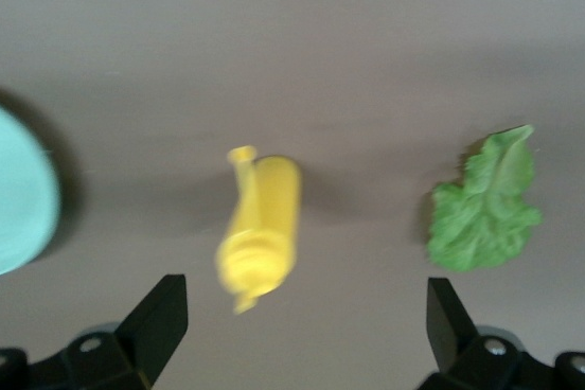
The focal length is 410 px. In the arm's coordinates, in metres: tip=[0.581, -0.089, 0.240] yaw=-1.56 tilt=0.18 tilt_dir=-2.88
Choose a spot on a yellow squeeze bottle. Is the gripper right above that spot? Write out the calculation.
Yellow squeeze bottle: at (255, 254)
Where the gripper would land: (311, 128)
Offset right in the picture: about -0.036 m
Offset up in the picture: about -0.042 m
Picture right, in the arm's axes = (cos(yaw), sin(yaw)) = (cos(-1.56), sin(-1.56)) = (0.011, -1.000)
Picture up, in the arm's axes = (-sin(yaw), cos(yaw)) = (1.000, 0.011)
Move = offset right * picture right + offset up * picture up = -0.036 * (0.011, -1.000) + (-0.042) * (1.000, 0.011) = (-0.042, 0.036) m
Goal = tip + move = (0.581, -0.089) + (-0.042, 0.036) = (0.539, -0.053) m
Length of the move = sqrt((-0.042)^2 + 0.036^2) = 0.055 m
Lined up (within 0.02 m)? 0.055 >= 0.02, so no
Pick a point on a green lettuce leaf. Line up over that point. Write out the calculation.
Green lettuce leaf: at (481, 219)
Where the gripper would land: (311, 128)
Offset right in the picture: about 0.173 m
Offset up in the picture: about -0.102 m
Picture right, in the arm's axes = (cos(yaw), sin(yaw)) = (cos(-1.56), sin(-1.56)) = (0.011, -1.000)
Picture up, in the arm's axes = (-sin(yaw), cos(yaw)) = (1.000, 0.011)
Move = offset right * picture right + offset up * picture up = 0.173 * (0.011, -1.000) + (-0.102) * (1.000, 0.011) = (-0.100, -0.174) m
Goal = tip + move = (0.581, -0.089) + (-0.100, -0.174) = (0.481, -0.263) m
Length of the move = sqrt((-0.100)^2 + (-0.174)^2) = 0.201 m
Lined up already (within 0.02 m)? 0.201 >= 0.02, so no
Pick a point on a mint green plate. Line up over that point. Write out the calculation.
Mint green plate: at (28, 185)
Where the gripper would land: (311, 128)
Offset right in the picture: about -0.273 m
Offset up in the picture: about -0.047 m
Picture right, in the arm's axes = (cos(yaw), sin(yaw)) = (cos(-1.56), sin(-1.56)) = (0.011, -1.000)
Picture up, in the arm's axes = (-sin(yaw), cos(yaw)) = (1.000, 0.011)
Move = offset right * picture right + offset up * picture up = -0.273 * (0.011, -1.000) + (-0.047) * (1.000, 0.011) = (-0.050, 0.272) m
Goal = tip + move = (0.581, -0.089) + (-0.050, 0.272) = (0.531, 0.183) m
Length of the move = sqrt((-0.050)^2 + 0.272^2) = 0.277 m
Lined up already (within 0.02 m)? 0.277 >= 0.02, so no
